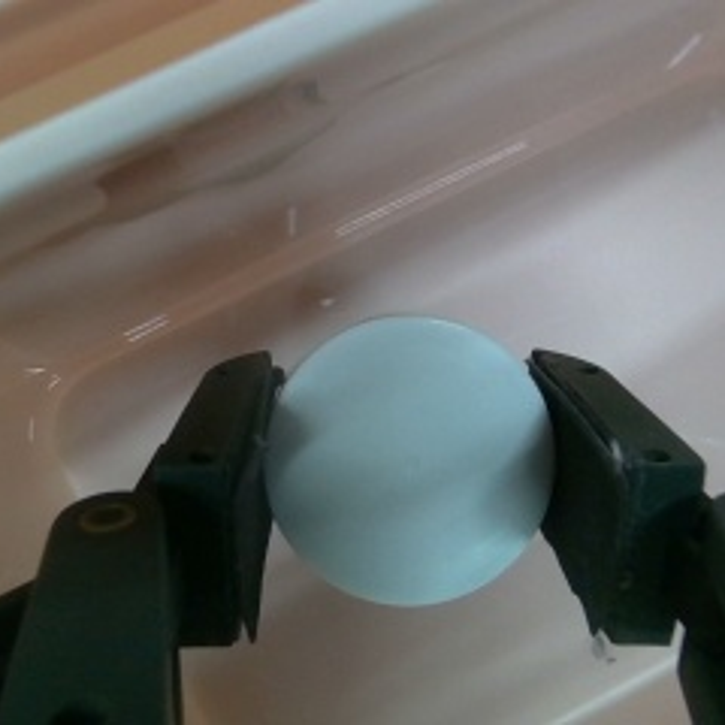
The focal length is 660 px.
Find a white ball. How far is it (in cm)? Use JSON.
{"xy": [412, 427], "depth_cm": 8.8}
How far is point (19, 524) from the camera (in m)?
0.161
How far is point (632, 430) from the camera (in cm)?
7.8
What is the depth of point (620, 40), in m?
0.161
